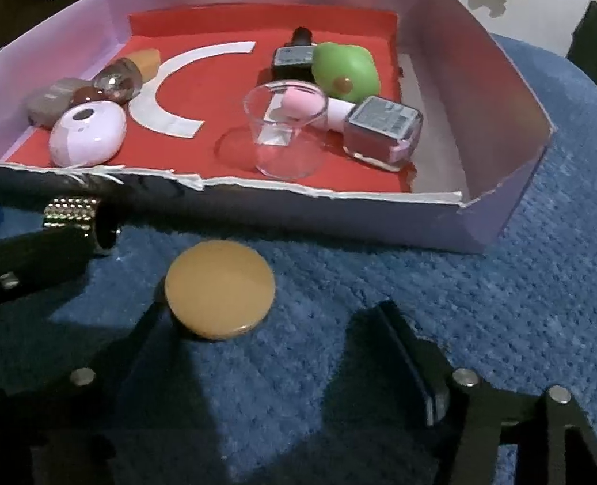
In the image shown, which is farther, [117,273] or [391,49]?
[391,49]

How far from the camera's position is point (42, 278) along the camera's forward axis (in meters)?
0.085

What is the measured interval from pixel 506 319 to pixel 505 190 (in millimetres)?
53

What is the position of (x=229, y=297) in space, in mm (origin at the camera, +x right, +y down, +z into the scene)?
(-23, 19, 118)

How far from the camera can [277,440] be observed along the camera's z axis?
0.100 m

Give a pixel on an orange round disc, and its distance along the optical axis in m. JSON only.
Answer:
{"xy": [220, 280], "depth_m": 0.121}

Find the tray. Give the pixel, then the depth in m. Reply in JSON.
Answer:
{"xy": [329, 208], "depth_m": 0.121}

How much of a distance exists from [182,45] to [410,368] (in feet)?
1.006

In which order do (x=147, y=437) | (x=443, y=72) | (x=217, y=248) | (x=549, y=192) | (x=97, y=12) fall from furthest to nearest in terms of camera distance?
(x=97, y=12)
(x=443, y=72)
(x=549, y=192)
(x=217, y=248)
(x=147, y=437)

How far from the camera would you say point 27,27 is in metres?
0.628

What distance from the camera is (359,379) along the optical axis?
11.3cm

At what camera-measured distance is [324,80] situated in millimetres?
178

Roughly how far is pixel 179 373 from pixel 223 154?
0.114m

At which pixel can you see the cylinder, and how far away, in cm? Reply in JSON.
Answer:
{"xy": [71, 213], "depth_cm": 12.7}

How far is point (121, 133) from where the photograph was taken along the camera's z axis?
17.1 cm

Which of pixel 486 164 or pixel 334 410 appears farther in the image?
pixel 486 164

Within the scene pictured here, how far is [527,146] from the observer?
10.3 centimetres

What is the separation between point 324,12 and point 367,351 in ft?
0.869

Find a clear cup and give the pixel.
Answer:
[286, 136]

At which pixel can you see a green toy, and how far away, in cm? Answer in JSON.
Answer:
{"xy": [345, 70], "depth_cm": 17.2}

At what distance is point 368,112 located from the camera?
16.6 cm

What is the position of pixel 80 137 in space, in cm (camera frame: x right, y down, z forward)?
(-11.4, -5.4, 15.3)
